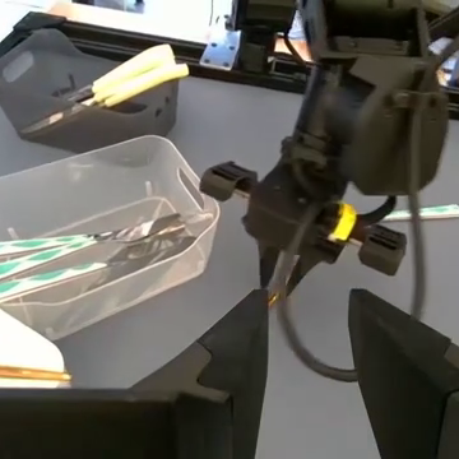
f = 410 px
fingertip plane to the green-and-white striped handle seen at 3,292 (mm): 160
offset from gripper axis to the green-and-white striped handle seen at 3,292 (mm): left by 198 and down by 82
